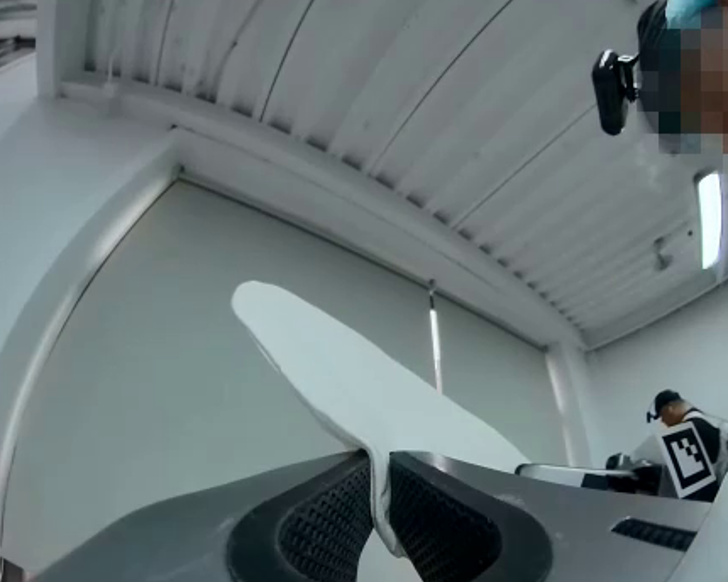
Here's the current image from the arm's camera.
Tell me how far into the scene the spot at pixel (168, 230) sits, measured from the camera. 97.3 centimetres.
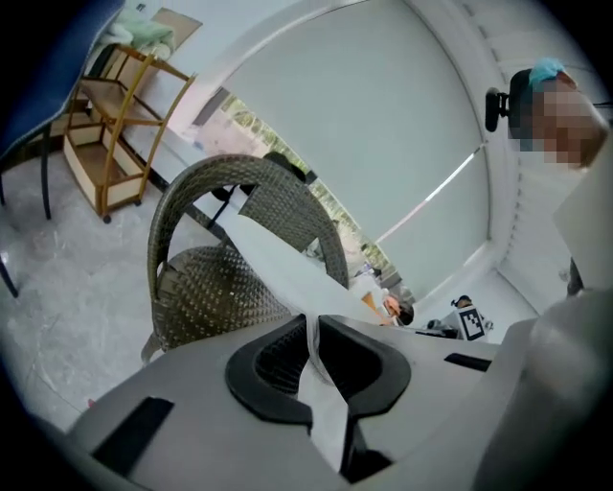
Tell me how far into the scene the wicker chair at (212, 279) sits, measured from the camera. 32.6 centimetres.
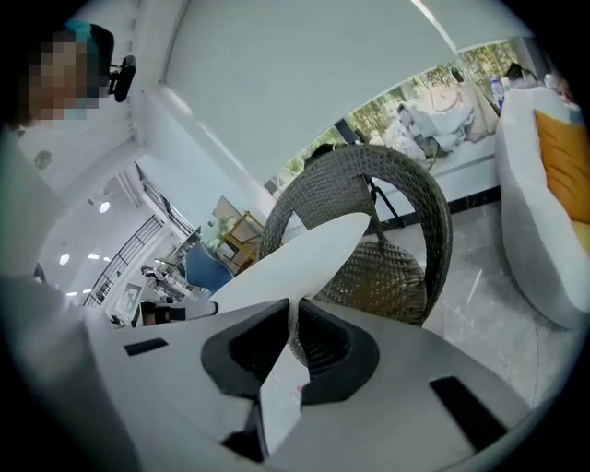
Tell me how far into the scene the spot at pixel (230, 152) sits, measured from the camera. 113.7 centimetres.
